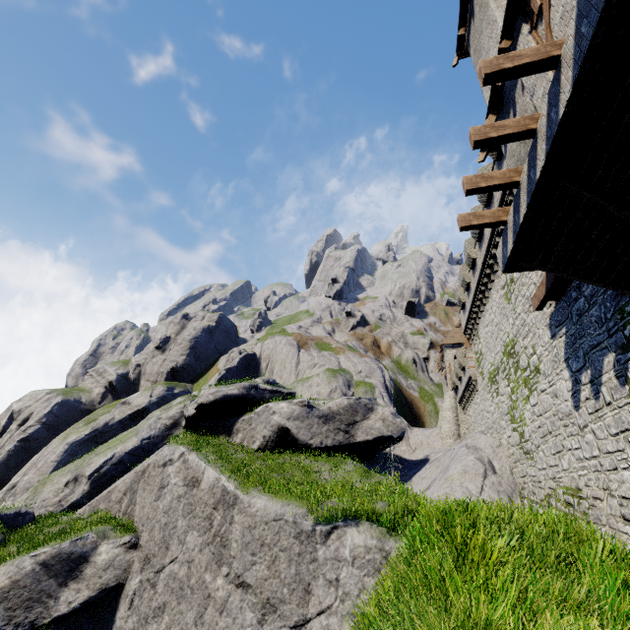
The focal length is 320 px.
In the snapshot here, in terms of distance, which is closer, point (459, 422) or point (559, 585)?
point (559, 585)

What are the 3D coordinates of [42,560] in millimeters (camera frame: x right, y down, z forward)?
(-16768, 15131, 19406)

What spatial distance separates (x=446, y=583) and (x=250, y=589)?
14214mm

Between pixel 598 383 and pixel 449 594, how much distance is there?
8.80m

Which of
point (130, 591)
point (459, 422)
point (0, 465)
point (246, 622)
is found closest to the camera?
point (246, 622)

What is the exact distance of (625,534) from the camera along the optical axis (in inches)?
338

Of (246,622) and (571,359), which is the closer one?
(571,359)

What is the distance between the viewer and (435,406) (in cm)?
5084

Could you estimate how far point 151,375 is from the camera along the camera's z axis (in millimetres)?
62844

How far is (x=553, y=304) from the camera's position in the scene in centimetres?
1243

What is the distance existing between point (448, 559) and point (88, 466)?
123 ft

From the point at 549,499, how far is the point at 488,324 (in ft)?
38.1

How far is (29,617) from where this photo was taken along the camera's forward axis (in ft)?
60.6

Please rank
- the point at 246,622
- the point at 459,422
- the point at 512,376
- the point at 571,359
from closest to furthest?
1. the point at 571,359
2. the point at 246,622
3. the point at 512,376
4. the point at 459,422

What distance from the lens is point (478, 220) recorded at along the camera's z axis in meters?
10.3

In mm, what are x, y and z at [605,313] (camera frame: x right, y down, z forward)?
(8542, -43, 9250)

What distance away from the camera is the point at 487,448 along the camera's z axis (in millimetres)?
21203

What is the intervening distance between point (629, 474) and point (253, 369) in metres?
49.1

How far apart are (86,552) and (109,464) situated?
42.1 feet

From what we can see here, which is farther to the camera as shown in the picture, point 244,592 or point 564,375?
point 244,592

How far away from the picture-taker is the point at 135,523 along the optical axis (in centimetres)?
2273

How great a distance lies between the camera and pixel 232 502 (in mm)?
18047

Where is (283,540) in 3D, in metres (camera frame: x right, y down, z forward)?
(-1.53, 10.83, 15.10)
